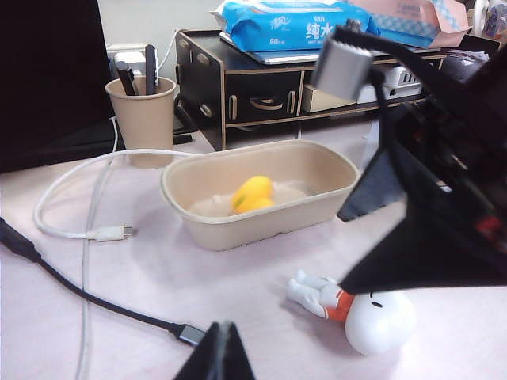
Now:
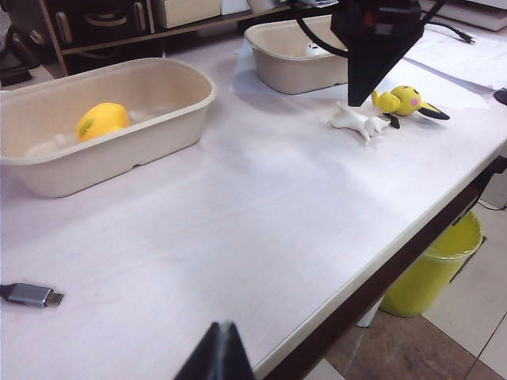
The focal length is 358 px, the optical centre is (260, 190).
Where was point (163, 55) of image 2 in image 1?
[299, 133]
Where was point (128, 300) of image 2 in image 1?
[275, 363]
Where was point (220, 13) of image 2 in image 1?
[356, 102]
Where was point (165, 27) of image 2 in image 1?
[308, 111]
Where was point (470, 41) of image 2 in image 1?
out of view
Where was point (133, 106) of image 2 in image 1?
[277, 178]
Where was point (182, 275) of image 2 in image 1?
[323, 351]
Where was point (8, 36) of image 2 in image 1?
[175, 103]
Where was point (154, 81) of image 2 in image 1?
[297, 158]
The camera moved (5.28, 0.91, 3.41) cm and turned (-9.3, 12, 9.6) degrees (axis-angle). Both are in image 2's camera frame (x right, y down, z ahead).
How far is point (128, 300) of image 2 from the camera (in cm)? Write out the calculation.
In image 1: (275, 363)
Lens distortion: small
Without the rotation = (275, 363) rotated by (9.3, -12, -9.6) degrees = (224, 298)
Shift in x = 224 - 128 = 96 px
Pixels from centre = 224 - 260 = -36 px
Depth = (focal length × move right - pixels from centre × move ahead) / shift = (358 × 5.28 - (-36) × 3.41) / 96 = (1890.24 - (-122.76)) / 96 = 2013 / 96 = 21.0 cm
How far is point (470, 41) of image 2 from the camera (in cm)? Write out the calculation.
In image 1: out of view, so can't triangulate
Depth by eye ≈ 55.7 cm
